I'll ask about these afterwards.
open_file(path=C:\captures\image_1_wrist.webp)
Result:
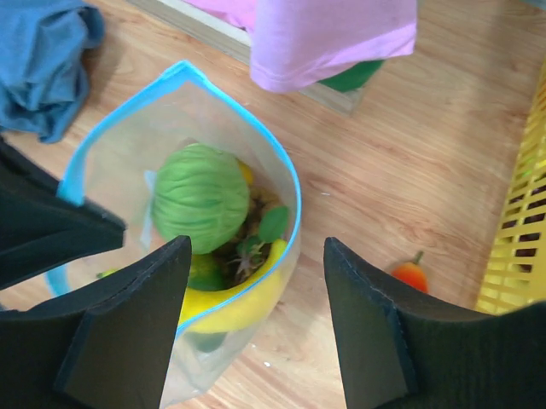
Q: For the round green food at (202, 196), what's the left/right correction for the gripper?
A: left: 46 mm
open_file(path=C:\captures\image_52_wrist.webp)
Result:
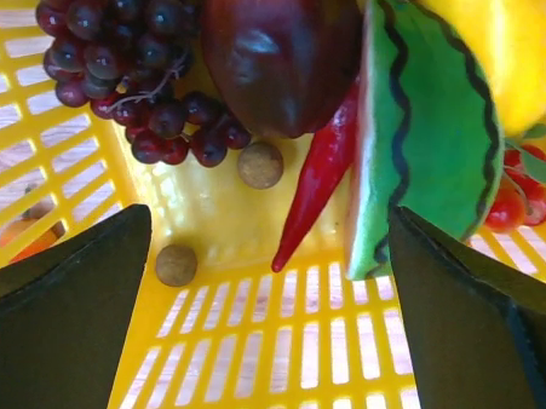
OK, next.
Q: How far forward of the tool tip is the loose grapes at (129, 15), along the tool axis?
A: roughly 101 mm
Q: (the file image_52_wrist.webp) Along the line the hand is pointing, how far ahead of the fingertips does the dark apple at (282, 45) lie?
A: roughly 85 mm
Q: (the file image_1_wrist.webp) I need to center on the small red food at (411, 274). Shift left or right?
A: right
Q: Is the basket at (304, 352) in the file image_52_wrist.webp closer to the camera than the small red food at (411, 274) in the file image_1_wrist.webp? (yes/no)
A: yes
